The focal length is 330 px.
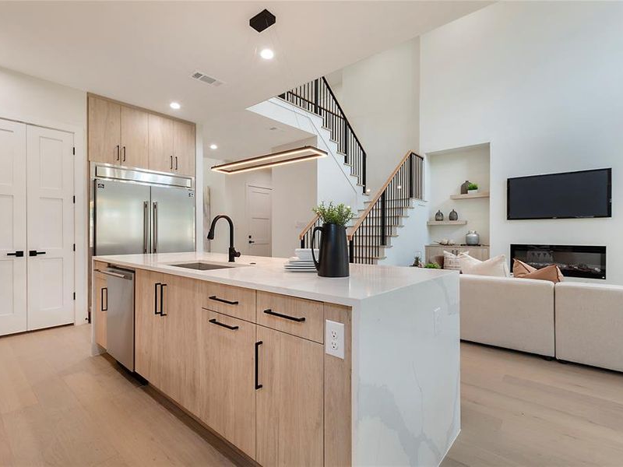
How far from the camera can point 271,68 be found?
11.4 ft

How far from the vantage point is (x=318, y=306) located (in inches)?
46.5

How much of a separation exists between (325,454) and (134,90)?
426 centimetres

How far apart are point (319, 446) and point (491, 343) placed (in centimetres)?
267

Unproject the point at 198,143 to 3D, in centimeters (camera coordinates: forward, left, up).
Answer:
(517, 181, 143)

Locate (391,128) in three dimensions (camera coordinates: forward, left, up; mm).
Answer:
(7915, -1872, 2477)

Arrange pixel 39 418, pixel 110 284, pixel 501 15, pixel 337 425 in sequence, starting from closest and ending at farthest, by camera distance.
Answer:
pixel 337 425, pixel 39 418, pixel 110 284, pixel 501 15

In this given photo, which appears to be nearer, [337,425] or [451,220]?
[337,425]

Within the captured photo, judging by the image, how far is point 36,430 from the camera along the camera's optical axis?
1786 mm

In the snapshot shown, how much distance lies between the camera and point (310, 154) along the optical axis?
109 inches

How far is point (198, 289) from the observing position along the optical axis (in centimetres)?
175

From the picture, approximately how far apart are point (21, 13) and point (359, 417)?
3.63 meters

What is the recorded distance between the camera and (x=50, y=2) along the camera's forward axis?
2361mm

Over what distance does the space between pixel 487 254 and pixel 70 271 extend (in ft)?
21.9

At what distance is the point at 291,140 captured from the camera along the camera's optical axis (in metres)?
6.07

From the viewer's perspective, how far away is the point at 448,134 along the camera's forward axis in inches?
270

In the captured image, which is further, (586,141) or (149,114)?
(586,141)

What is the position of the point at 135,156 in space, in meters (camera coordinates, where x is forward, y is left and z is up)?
(4.35, 2.39, 1.04)

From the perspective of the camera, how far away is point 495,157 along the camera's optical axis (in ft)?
20.8

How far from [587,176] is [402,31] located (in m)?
4.59

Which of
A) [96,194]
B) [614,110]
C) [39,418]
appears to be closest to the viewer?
[39,418]

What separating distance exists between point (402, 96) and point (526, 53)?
94.1 inches

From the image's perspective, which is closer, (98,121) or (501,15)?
(98,121)
